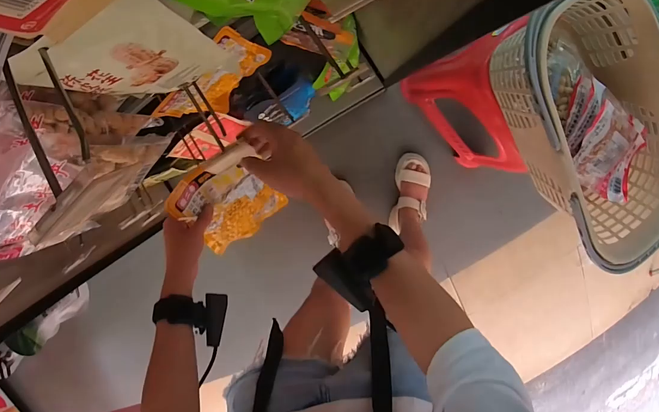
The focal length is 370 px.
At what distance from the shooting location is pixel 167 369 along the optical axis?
35.1 cm

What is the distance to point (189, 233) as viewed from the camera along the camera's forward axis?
17.88 inches

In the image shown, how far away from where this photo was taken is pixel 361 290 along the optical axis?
0.350m

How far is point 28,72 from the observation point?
0.671 feet

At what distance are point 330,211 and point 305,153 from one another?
0.218 ft

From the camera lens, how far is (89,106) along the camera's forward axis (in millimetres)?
345

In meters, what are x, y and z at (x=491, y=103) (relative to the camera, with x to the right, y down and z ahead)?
(0.313, -0.192, 0.633)

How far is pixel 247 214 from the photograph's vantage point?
575mm

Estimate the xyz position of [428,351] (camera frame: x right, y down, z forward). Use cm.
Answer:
(9.8, 13.5, 32.3)

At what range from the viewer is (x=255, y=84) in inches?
28.09

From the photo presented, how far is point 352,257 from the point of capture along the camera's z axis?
336 mm

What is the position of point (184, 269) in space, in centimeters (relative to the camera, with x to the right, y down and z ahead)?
(-18.5, 8.3, 44.5)

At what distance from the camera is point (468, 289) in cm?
135.2
